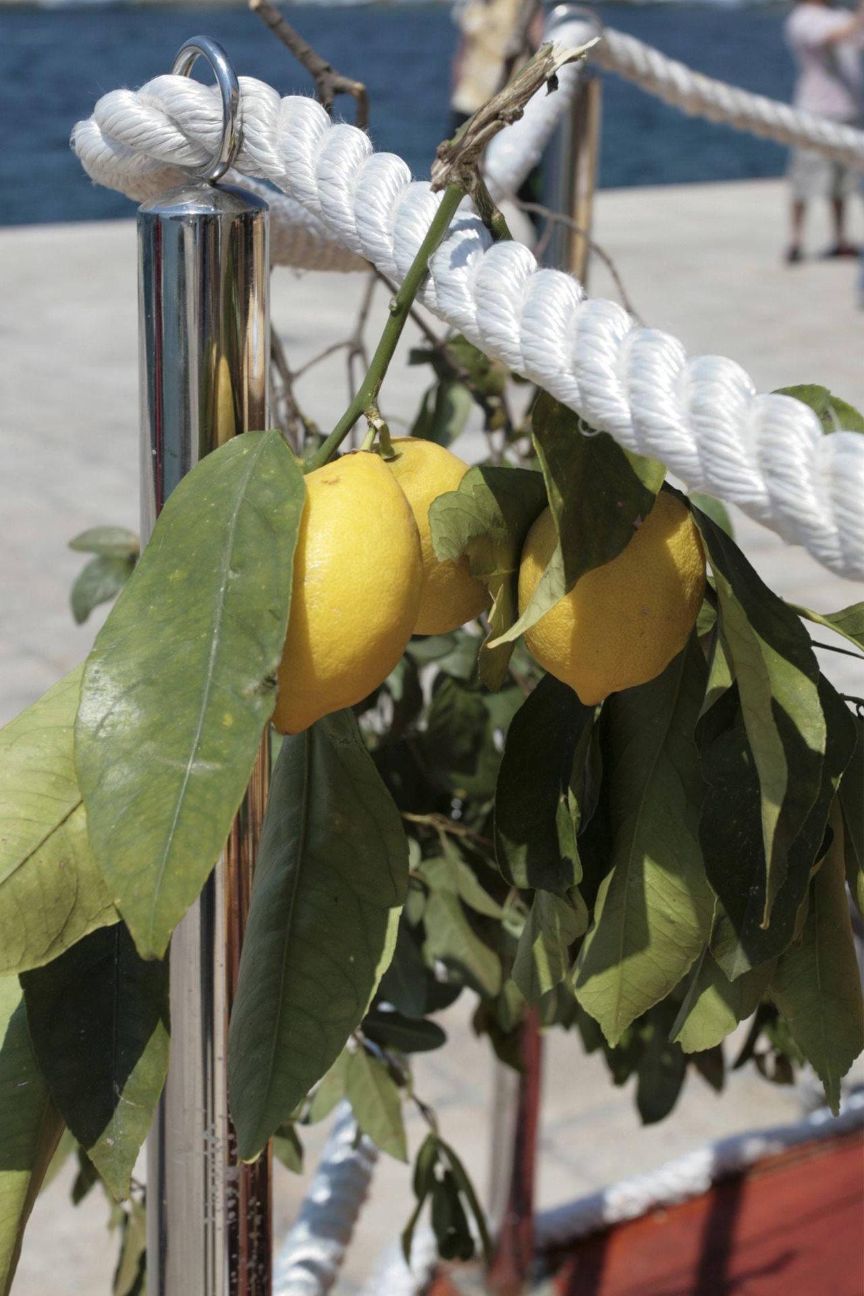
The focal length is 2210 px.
**Question:** how big is the yellow lemon @ x=349, y=590 lengthwise
a) 7 inches b) 4 inches
**Answer:** b

**Question:** The metal ring @ x=227, y=100 or the dried branch @ x=497, y=117 bigger?
a) the metal ring b) the dried branch
**Answer:** b

**Question:** Tell me the actual length of the green leaf @ x=188, y=680.
a) 21 inches b) 38 inches c) 6 inches d) 11 inches
**Answer:** c

**Question:** how long the green stem @ x=391, y=329 is?
a) 25 inches b) 7 inches c) 14 inches d) 4 inches
**Answer:** d

**Question:** how wide is the lemon hanging from branch @ x=618, y=605, more than 3.7 inches?
a) Yes b) No
**Answer:** b

